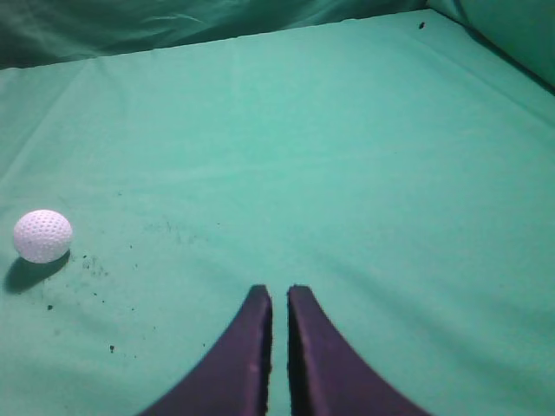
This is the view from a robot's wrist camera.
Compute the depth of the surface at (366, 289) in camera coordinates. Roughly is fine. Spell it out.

Eleven inches

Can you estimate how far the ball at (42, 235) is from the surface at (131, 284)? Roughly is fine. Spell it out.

Three inches

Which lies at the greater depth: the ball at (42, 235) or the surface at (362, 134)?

The surface at (362, 134)

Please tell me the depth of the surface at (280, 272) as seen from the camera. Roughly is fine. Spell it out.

Twelve inches

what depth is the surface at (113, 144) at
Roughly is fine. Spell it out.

Nineteen inches

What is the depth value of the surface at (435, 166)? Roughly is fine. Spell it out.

Fifteen inches

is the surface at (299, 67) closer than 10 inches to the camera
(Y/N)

N

